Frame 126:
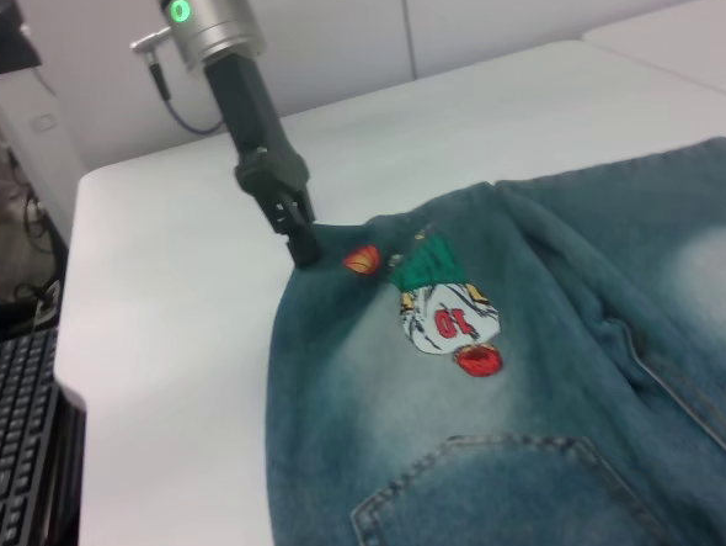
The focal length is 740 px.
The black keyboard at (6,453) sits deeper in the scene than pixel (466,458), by 13.1 inches.
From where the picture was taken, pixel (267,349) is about 18.5 inches away.
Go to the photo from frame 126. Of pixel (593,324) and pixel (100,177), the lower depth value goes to pixel (593,324).
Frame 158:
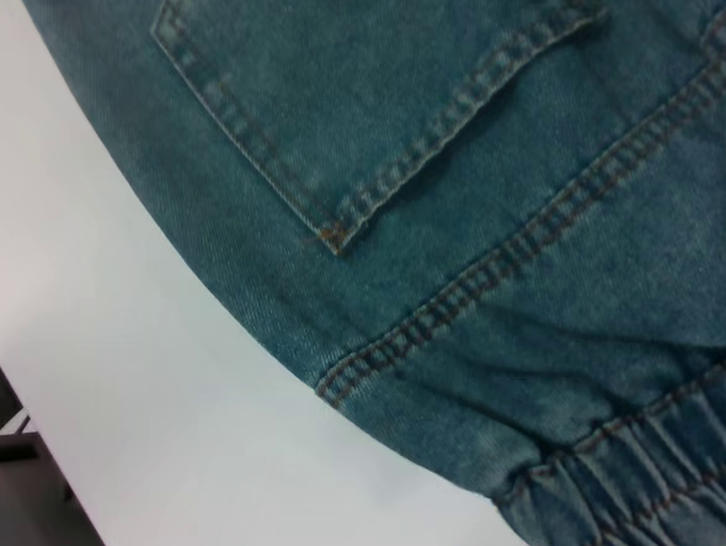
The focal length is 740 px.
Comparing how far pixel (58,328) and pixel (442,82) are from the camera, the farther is pixel (58,328).
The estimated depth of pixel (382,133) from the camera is 9.8 inches.
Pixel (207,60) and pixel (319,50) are 1.7 inches apart.
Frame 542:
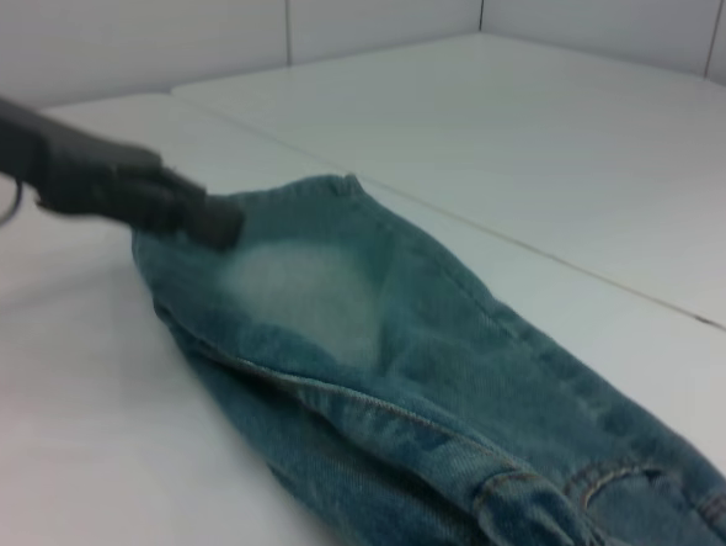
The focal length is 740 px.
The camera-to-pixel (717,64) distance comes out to 37.2 inches.
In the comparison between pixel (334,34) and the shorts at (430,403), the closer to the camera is the shorts at (430,403).
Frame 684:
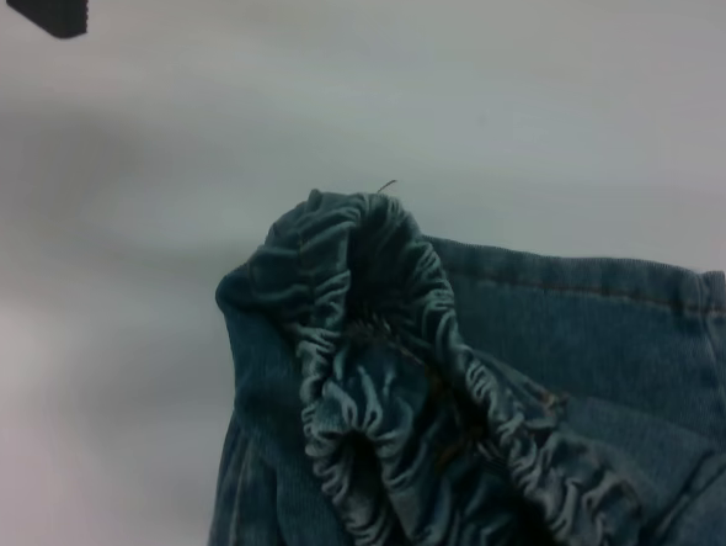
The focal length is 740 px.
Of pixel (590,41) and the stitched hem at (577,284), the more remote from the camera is pixel (590,41).
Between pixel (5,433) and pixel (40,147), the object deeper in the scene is pixel (40,147).
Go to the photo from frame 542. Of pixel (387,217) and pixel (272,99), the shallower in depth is pixel (387,217).
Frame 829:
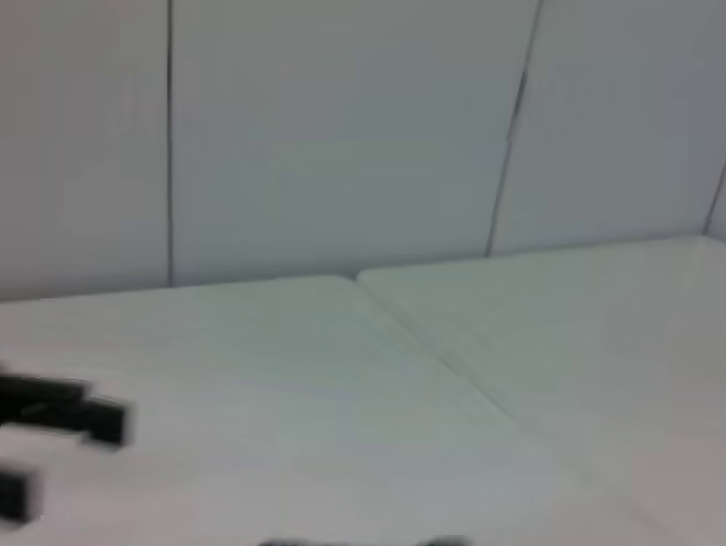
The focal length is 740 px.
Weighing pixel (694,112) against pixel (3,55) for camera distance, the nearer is pixel (3,55).
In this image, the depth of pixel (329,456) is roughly 19.6 inches.
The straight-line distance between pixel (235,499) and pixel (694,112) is 29.6 inches.
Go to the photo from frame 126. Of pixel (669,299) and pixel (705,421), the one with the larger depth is pixel (669,299).
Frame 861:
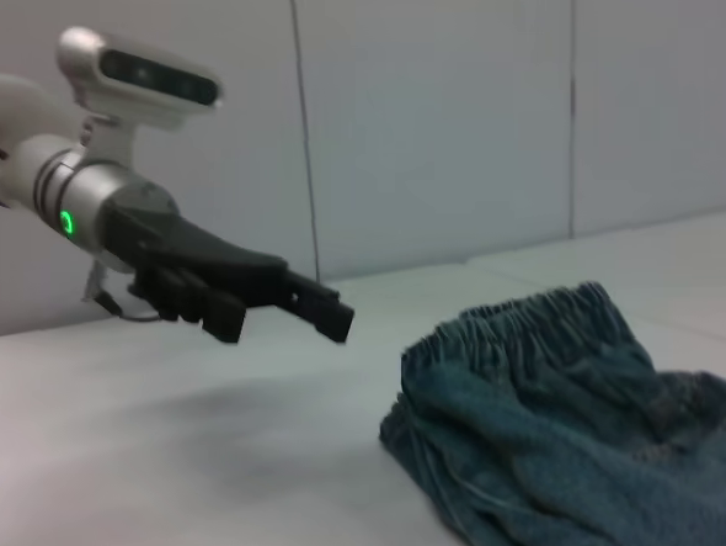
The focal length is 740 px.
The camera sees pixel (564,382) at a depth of 18.1 inches.
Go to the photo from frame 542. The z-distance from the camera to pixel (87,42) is 32.2 inches.
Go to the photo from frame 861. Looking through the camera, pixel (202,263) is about 16.0 inches away.
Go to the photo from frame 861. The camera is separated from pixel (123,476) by 18.1 inches.
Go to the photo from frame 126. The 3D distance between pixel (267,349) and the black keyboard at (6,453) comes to 14.4 inches.
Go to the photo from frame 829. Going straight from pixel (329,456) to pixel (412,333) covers 7.8 inches.
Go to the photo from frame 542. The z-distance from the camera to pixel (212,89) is 35.8 inches.
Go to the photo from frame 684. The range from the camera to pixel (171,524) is 9.0 inches.
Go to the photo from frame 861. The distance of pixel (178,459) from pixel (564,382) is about 9.7 inches.
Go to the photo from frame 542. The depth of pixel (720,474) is 12.5 inches.
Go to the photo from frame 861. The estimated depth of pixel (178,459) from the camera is 18.7 inches.
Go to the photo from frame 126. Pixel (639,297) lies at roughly 16.3 inches from the camera.
